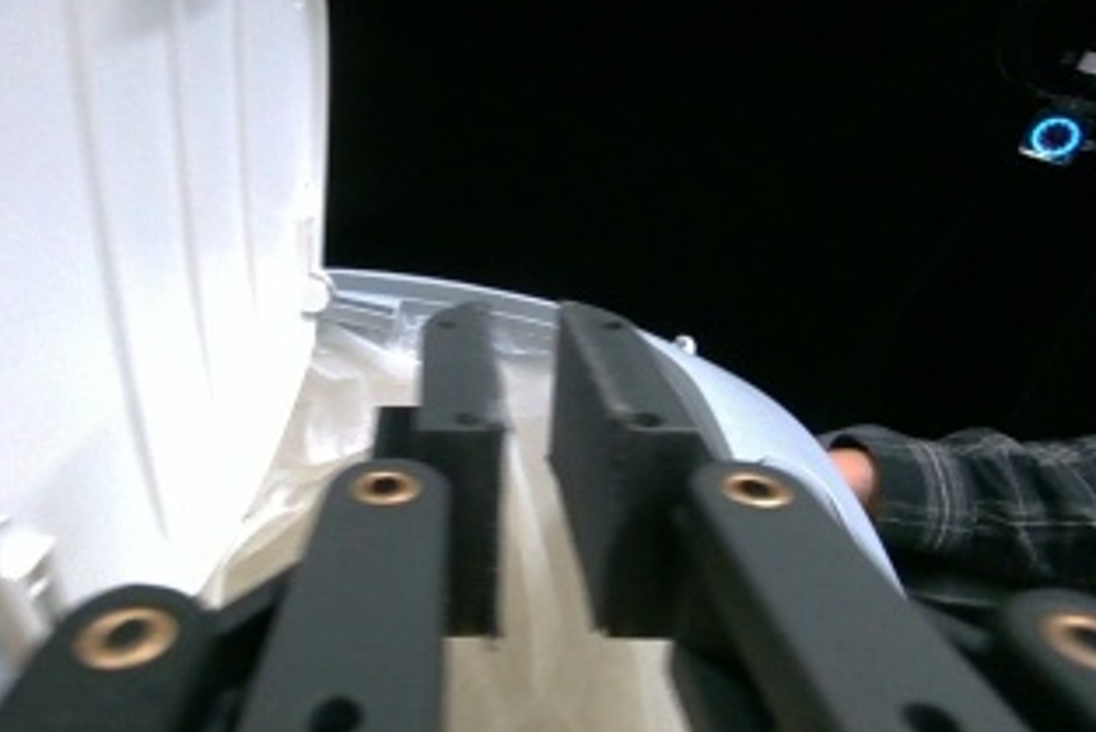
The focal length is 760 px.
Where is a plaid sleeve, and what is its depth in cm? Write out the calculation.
Pixel: (1052, 513)
Edge pixels: (1008, 578), (1012, 442)
Apparent size = sqrt((1012 - 1008)^2 + (578 - 442)^2) = 136 px
True size ≈ 8.2 cm
Distance = focal length * true size / apparent size = 760 * 8.2 / 136 = 45.8 cm
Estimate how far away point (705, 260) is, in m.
1.334
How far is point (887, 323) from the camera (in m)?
1.347
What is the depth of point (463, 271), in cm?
141.5
